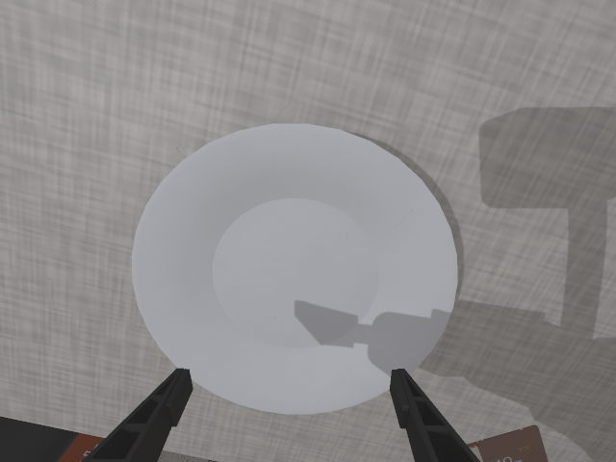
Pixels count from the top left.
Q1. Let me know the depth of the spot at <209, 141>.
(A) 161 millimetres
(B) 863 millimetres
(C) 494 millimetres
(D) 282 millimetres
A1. (A) 161 millimetres

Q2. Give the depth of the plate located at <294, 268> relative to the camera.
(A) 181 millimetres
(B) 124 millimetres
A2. (A) 181 millimetres

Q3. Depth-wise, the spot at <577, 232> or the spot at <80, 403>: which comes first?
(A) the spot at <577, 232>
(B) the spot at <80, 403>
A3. (A) the spot at <577, 232>

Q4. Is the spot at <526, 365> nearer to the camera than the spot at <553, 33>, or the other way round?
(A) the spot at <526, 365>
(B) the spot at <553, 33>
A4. (B) the spot at <553, 33>

